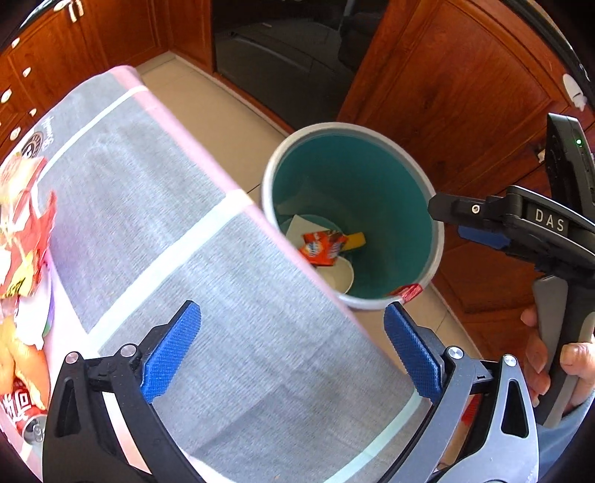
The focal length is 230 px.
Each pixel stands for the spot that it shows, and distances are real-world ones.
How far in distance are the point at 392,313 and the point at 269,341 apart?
75 millimetres

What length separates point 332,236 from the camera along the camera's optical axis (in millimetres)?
369

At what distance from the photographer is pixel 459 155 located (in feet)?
1.059

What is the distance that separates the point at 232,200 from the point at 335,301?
0.099 metres

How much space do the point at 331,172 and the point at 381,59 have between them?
0.255 meters

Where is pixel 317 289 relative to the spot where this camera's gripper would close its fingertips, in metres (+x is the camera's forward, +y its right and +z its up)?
(0.016, 0.017, 0.003)

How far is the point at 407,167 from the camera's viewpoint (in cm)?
27.8

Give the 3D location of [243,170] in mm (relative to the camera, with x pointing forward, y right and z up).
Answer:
(710, -154, 227)

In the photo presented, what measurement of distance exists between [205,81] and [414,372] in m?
1.176

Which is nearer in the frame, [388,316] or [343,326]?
[388,316]

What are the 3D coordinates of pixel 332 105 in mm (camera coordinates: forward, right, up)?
(487, 101, 331)

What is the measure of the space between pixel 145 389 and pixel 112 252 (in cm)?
12.2

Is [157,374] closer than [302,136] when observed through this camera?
Yes

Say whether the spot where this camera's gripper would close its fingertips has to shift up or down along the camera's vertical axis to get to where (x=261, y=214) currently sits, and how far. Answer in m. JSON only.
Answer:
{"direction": "up", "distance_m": 0.054}

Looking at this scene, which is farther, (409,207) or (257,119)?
(257,119)

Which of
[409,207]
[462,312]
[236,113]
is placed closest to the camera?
[409,207]

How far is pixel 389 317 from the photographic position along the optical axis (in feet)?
0.336

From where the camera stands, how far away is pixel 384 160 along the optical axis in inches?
11.66

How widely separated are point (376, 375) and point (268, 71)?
733 mm

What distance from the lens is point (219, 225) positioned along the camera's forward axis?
0.149 m

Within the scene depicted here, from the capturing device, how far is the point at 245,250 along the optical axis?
14.6 cm

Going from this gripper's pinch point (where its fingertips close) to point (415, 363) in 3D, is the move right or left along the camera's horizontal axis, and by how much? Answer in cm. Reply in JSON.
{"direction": "right", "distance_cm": 4.9}

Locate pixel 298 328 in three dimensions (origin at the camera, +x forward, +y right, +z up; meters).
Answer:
(0.136, 0.004, -0.055)

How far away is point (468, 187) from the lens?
348 millimetres

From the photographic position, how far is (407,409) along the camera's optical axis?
0.126 m

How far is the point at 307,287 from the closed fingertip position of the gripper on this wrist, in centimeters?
1.9

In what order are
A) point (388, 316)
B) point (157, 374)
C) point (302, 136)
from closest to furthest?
point (157, 374) < point (388, 316) < point (302, 136)
